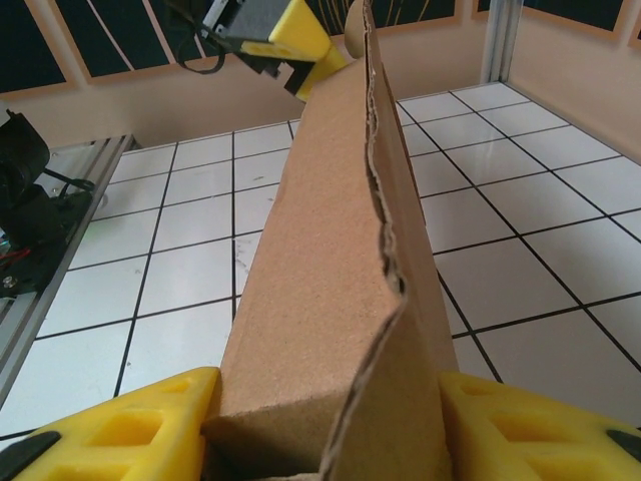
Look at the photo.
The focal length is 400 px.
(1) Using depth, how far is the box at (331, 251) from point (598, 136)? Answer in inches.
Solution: 24.0
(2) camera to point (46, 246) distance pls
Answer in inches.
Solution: 18.8
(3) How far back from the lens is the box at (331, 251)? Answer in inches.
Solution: 3.9
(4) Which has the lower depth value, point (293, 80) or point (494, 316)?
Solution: point (293, 80)
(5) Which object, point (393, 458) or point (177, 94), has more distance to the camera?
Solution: point (177, 94)
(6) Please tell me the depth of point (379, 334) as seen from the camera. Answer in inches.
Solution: 2.8
